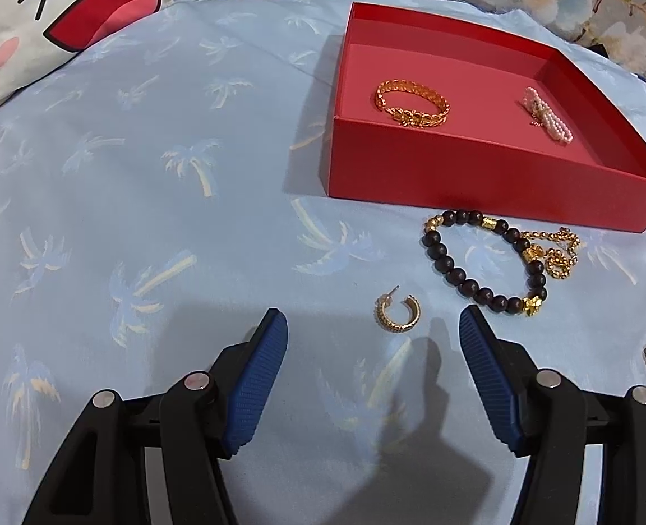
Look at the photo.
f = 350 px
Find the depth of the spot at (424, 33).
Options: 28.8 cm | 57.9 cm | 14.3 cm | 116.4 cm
28.8 cm

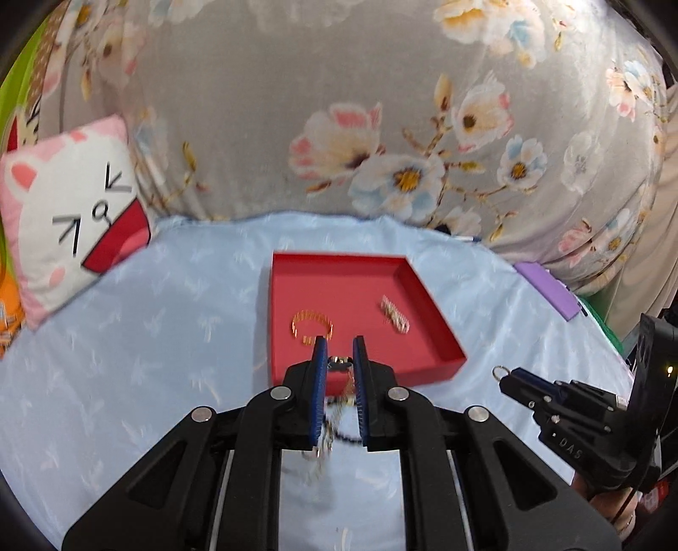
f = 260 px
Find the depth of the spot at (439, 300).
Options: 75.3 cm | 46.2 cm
46.2 cm

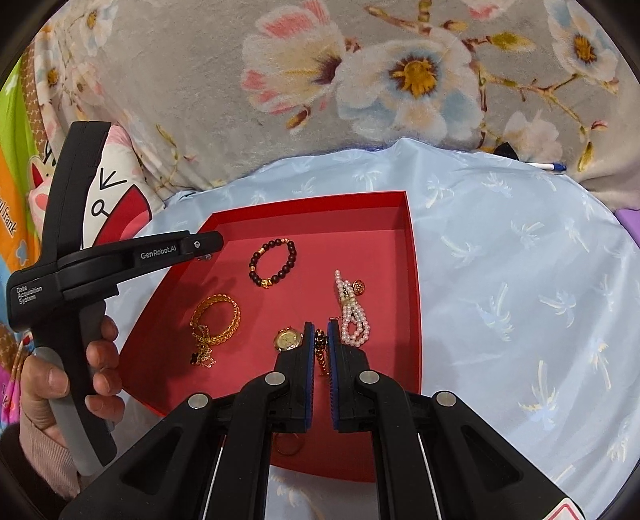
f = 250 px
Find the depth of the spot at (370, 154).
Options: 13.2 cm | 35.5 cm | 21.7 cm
35.5 cm

